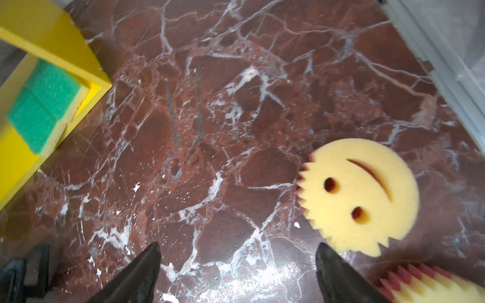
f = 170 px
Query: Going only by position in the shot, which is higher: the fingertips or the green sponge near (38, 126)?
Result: the green sponge near (38, 126)
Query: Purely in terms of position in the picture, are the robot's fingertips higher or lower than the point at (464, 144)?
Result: lower
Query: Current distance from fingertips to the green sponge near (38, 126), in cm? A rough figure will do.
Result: 40 centimetres
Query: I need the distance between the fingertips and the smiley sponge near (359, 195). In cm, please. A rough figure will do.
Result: 14 centimetres
